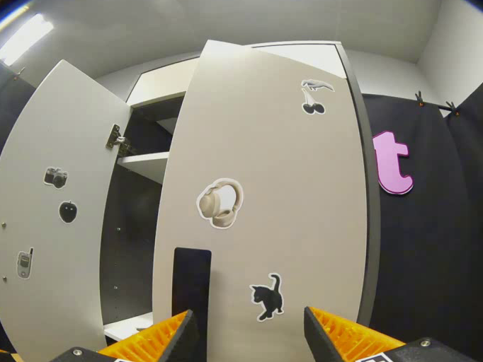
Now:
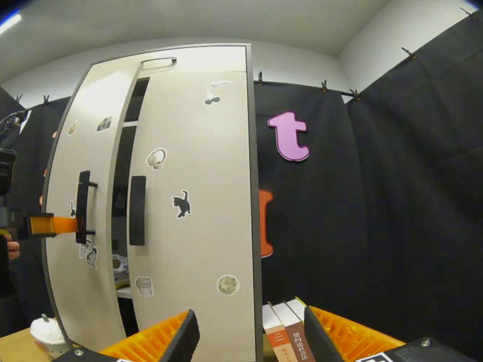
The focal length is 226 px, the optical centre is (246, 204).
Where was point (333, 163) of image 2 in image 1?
[438, 196]
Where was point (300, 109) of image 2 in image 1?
[398, 127]
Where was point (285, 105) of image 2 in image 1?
[381, 123]
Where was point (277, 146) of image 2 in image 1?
[378, 176]
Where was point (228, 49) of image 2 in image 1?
[316, 48]
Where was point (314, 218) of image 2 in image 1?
[416, 265]
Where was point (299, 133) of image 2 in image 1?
[401, 158]
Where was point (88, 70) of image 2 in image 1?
[138, 79]
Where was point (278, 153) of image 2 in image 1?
[380, 182]
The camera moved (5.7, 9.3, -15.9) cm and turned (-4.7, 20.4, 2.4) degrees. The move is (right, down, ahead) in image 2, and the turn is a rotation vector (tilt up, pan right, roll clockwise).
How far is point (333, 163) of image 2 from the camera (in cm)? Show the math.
In image 1: (438, 196)
Lens distortion: too large to triangulate
Depth by eye ≈ 97.1 cm
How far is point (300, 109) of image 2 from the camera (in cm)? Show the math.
In image 1: (398, 127)
Lens distortion: too large to triangulate
Depth by eye ≈ 101.9 cm
